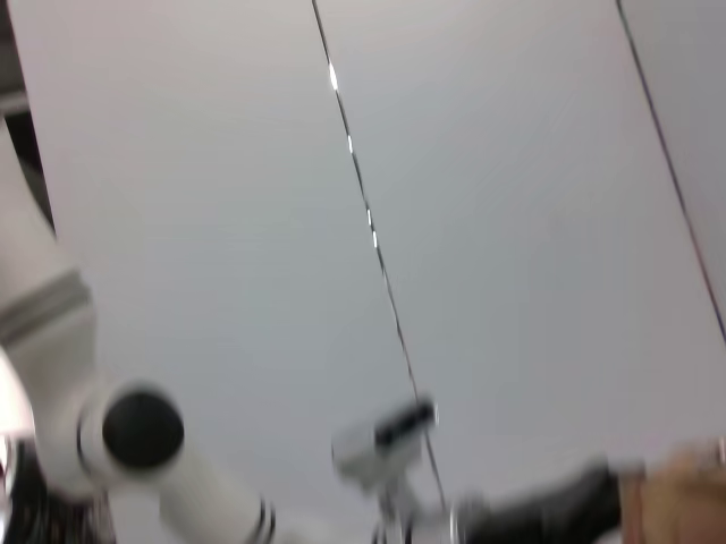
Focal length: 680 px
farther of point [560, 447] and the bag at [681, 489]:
Point [560, 447]
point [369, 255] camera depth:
88.5 cm
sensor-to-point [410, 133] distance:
91.2 cm
